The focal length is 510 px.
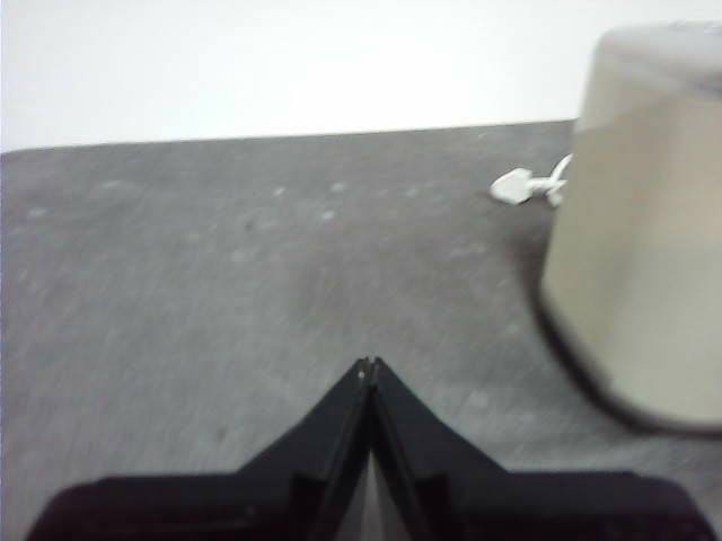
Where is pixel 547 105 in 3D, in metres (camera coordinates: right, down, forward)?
(0.259, -0.242, 0.750)

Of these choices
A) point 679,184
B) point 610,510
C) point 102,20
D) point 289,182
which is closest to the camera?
point 610,510

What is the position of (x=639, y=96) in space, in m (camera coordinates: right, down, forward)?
(0.121, -0.079, 0.231)

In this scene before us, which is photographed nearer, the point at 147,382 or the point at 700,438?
the point at 700,438

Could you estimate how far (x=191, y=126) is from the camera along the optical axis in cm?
69.8

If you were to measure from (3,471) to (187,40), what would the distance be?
0.550m

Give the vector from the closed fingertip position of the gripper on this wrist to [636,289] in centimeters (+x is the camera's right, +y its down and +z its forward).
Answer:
(12.6, -2.1, 12.3)

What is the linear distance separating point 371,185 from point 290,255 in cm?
16.9

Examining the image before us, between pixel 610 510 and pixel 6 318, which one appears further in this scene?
pixel 6 318

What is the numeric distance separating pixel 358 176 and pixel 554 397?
367mm

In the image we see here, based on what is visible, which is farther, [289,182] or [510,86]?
[510,86]

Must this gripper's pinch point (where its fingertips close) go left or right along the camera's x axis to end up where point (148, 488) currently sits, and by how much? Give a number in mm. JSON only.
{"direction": "left", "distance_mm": 25}

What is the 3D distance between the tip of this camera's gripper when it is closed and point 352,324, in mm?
236

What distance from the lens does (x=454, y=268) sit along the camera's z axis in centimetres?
42.0

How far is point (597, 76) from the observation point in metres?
0.269

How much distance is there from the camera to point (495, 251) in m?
0.444

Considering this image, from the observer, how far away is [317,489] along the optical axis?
0.228 ft

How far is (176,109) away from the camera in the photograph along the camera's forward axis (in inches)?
26.91

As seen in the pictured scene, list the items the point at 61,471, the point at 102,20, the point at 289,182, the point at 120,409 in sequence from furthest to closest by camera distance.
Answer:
the point at 102,20, the point at 289,182, the point at 120,409, the point at 61,471

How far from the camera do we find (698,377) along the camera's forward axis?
0.792 feet

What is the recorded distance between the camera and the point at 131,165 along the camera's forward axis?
2.048 feet

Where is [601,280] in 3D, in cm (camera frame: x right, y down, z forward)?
(12.3, 0.5, 27.3)

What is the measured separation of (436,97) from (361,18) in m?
0.145

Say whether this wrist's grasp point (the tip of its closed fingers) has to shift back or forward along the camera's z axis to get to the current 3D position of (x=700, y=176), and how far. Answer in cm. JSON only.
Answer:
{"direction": "forward", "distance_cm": 8.2}

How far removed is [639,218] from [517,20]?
0.545 m

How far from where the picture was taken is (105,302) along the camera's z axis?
381 mm

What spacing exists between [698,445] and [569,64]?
604mm
